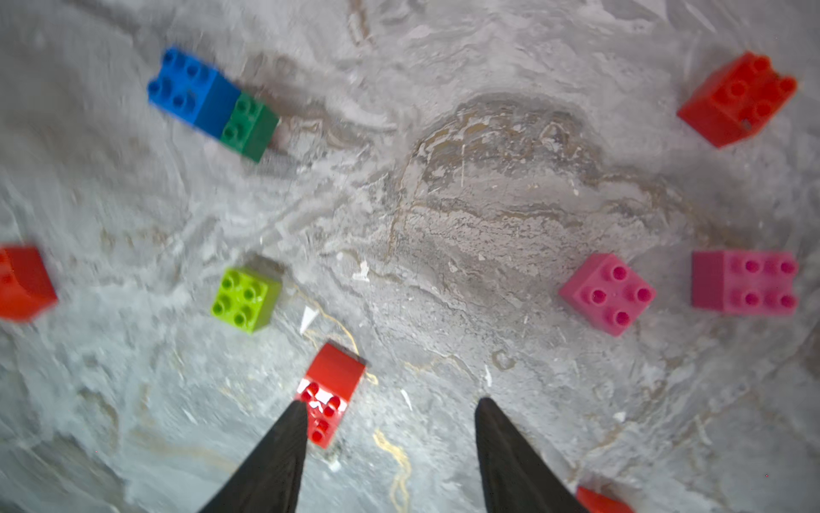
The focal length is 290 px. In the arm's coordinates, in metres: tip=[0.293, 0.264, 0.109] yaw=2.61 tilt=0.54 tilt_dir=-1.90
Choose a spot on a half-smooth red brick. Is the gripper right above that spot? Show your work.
Half-smooth red brick: pixel (330, 391)
Where the gripper would land: (413, 344)
Gap right in the picture ~ -0.050 m
Gap up in the picture ~ -0.022 m
Picture right, in the arm's axes = (cos(yaw), sin(yaw)) = (cos(2.61), sin(2.61)) = (-0.862, 0.507)
Picture up, in the arm's axes = (-sin(yaw), cos(yaw)) = (-0.507, -0.862)
Move = gap right * picture right + gap up * picture up = -0.050 * (-0.862, 0.507) + (-0.022) * (-0.507, -0.862) = (0.054, -0.006) m
Target = tip + move = (0.293, 0.264) + (0.054, -0.006) = (0.347, 0.258) m
Distance to move = sqrt(0.054**2 + (-0.006)**2) = 0.054 m
Lined up (within 0.02 m)? 0.054 >= 0.02, so no
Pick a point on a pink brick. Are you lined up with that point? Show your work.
Pink brick: pixel (607, 293)
Where the gripper would land: (413, 344)
Gap right in the picture ~ 0.110 m
Gap up in the picture ~ 0.034 m
Picture right, in the arm's axes = (cos(yaw), sin(yaw)) = (cos(2.61), sin(2.61)) = (-0.862, 0.507)
Picture up, in the arm's axes = (-sin(yaw), cos(yaw)) = (-0.507, -0.862)
Move = gap right * picture right + gap up * picture up = 0.110 * (-0.862, 0.507) + 0.034 * (-0.507, -0.862) = (-0.112, 0.026) m
Target = tip + move = (0.293, 0.264) + (-0.112, 0.026) = (0.181, 0.290) m
Distance to move = sqrt((-0.112)**2 + 0.026**2) = 0.115 m
Lined up (within 0.02 m)? 0.115 >= 0.02, so no
